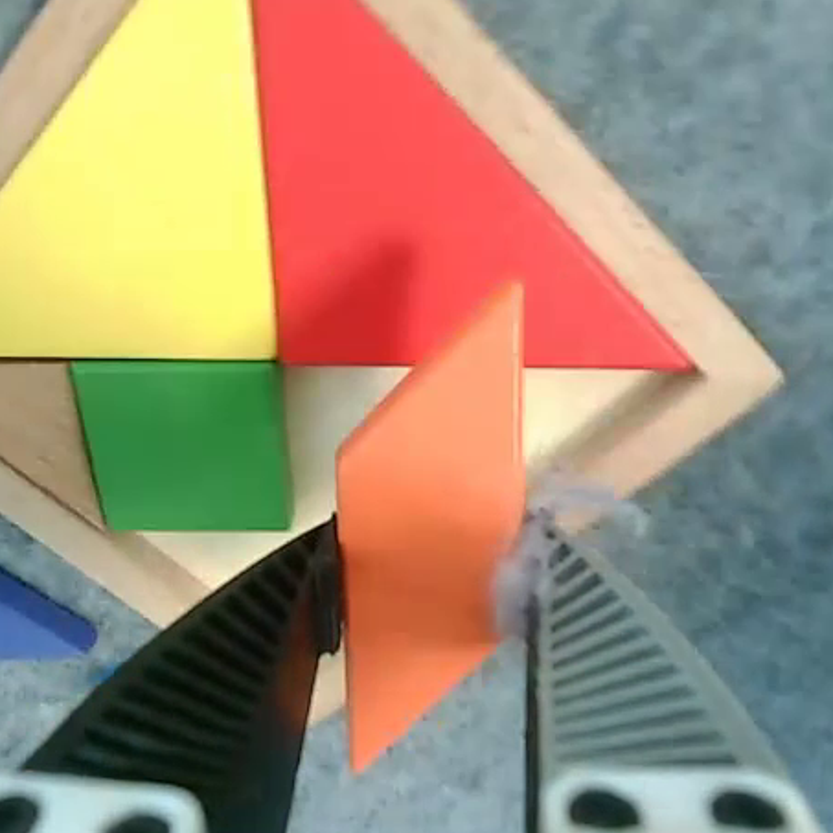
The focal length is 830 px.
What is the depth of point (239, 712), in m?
0.09
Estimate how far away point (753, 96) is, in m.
0.13
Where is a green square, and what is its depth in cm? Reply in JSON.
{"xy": [181, 447], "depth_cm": 15.0}
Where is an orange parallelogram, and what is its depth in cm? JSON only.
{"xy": [433, 519], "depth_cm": 11.5}
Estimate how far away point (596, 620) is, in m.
0.10
